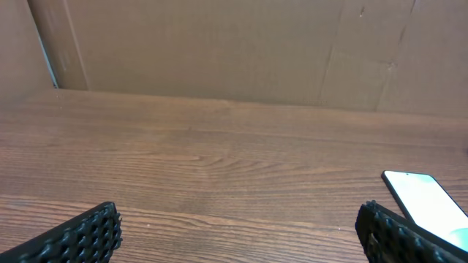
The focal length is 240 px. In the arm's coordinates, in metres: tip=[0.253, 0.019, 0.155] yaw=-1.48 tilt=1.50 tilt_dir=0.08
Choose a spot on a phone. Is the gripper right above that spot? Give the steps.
Phone: pixel (428, 205)
Spot straight below the gripper: below the picture
Offset right in the picture ≈ 0.271 m
Offset up in the picture ≈ 0.159 m
Picture right, in the arm's axes = (cos(yaw), sin(yaw)) = (cos(-1.48), sin(-1.48)) = (0.091, -0.996)
Picture up, in the arm's axes = (-sin(yaw), cos(yaw)) = (0.996, 0.091)
Move = offset right * picture right + offset up * picture up = 0.271 * (0.091, -0.996) + 0.159 * (0.996, 0.091) = (0.183, -0.255) m
Goal = tip + move = (0.253, 0.019) + (0.183, -0.255) = (0.436, -0.236) m
Distance to move = sqrt(0.183^2 + (-0.255)^2) = 0.314 m
Lined up (within 0.02 m)? 0.314 >= 0.02, so no
